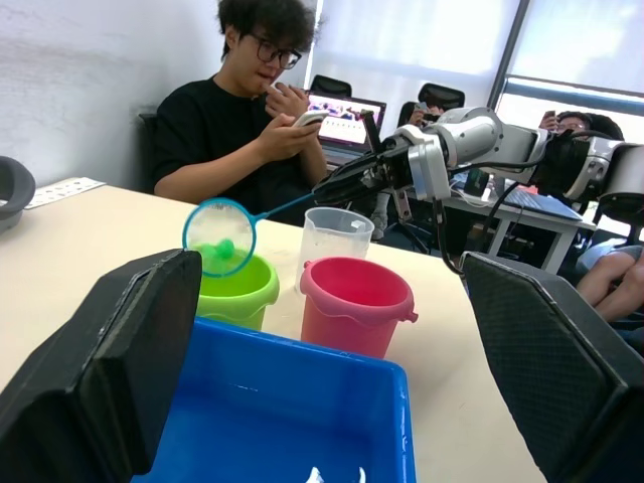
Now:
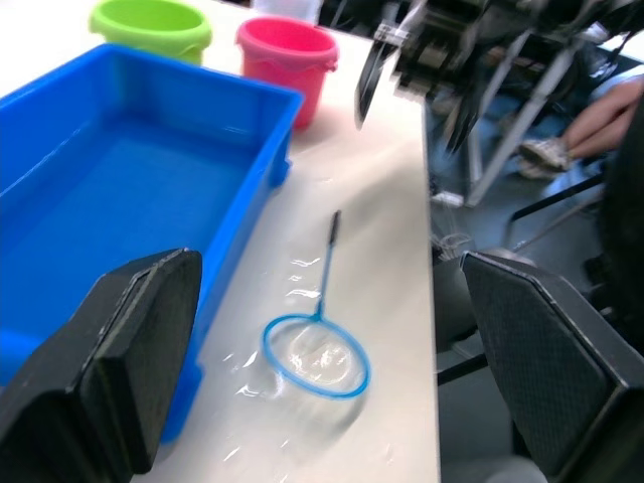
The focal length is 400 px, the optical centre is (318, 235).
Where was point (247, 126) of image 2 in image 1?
[329, 402]
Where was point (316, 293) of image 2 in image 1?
out of view
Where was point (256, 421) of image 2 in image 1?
out of view
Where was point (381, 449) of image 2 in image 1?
out of view
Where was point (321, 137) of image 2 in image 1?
hidden
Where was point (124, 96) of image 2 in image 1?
hidden
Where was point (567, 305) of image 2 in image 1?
on the gripper
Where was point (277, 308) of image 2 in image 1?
out of view
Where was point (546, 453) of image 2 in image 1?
on the gripper
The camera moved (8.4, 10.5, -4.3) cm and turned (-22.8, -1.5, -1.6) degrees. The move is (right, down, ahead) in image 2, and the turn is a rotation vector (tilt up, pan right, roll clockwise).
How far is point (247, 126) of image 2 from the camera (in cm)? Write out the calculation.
In image 1: (329, 402)
Lens distortion: small
Corrected for the turn = (329, 402) rotated by (22.8, 1.5, 1.6) degrees = (336, 234)
Shift in y = 234 − 126 = 108 px
Pixels from centre = 234 − 235 = -1 px
Depth = (focal length × move down − pixels from centre × move ahead) / shift = (400 × 10.5 − (-1) × (-4.3)) / 108 = (4200 − 4.3) / 108 = 4195.7 / 108 = 38.8 cm
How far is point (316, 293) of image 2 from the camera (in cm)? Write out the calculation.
In image 1: out of view, so can't triangulate
Depth by eye ≈ 30.5 cm
